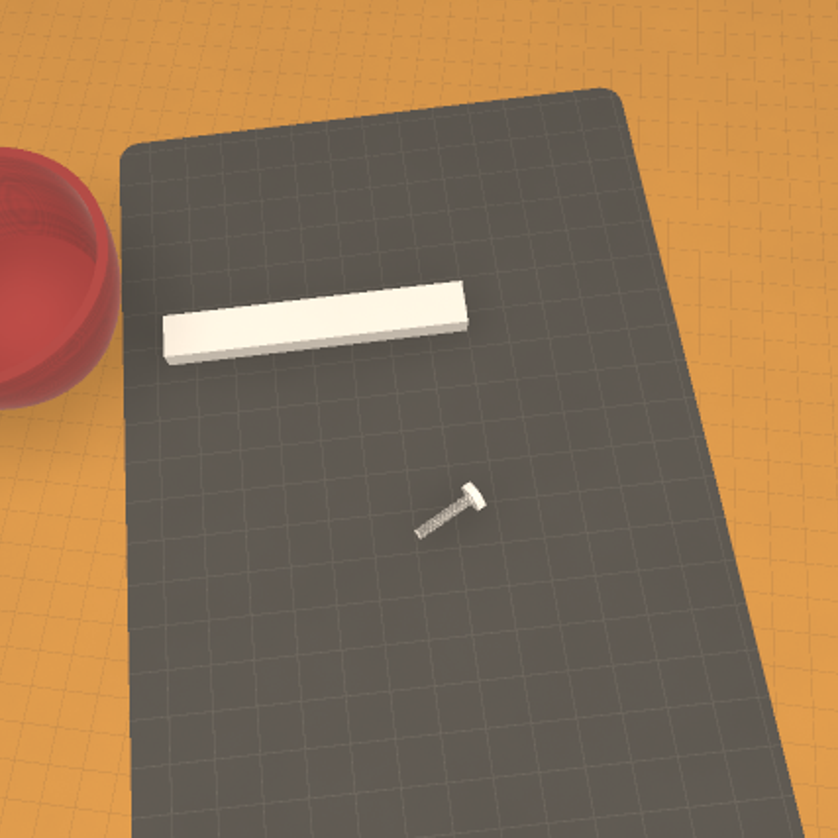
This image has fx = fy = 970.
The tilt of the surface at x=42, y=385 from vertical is 10 deg.
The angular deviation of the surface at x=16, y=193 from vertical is 11 deg.
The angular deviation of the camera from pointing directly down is 18 deg.
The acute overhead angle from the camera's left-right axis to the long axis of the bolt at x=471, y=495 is 35 deg.
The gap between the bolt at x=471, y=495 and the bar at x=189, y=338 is 7.2 centimetres.
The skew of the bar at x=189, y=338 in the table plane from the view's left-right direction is 7 deg.
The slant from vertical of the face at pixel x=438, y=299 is 90 deg.
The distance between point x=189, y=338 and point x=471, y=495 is 14.3 centimetres.
